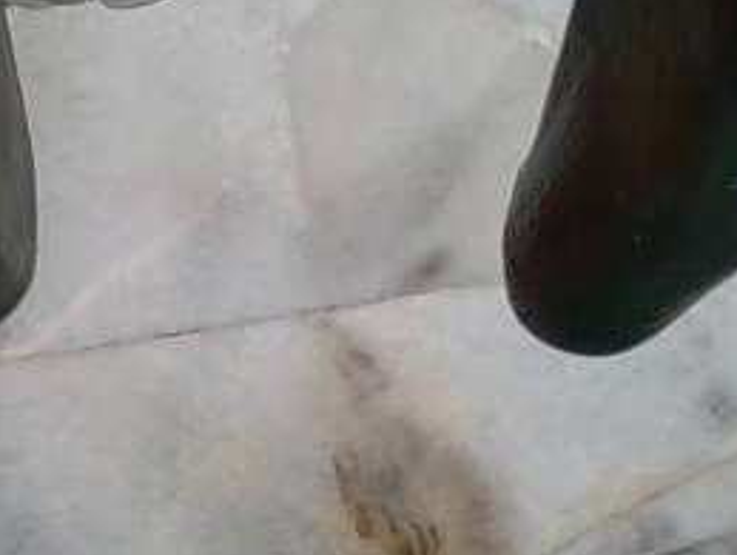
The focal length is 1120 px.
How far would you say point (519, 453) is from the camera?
758mm

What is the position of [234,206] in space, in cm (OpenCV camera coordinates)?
(-7.7, -4.0, 63.6)

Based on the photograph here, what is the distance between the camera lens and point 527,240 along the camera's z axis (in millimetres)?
99

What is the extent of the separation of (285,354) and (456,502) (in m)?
0.170

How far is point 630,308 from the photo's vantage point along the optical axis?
3.63 inches

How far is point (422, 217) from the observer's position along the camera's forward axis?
66.0cm

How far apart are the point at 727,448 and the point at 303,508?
0.282m

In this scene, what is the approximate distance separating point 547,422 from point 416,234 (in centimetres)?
16.8

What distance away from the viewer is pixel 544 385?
0.733 metres

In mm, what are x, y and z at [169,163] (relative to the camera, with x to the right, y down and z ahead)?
(-111, -63, 617)

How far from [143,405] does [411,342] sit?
0.558ft

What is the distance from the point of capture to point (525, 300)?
101 mm

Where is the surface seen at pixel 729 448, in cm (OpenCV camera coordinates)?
(23.4, 11.4, 78.2)

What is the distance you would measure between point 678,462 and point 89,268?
1.350 ft

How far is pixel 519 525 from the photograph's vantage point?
0.787m

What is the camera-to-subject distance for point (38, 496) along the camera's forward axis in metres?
0.713

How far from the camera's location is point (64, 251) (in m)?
0.632
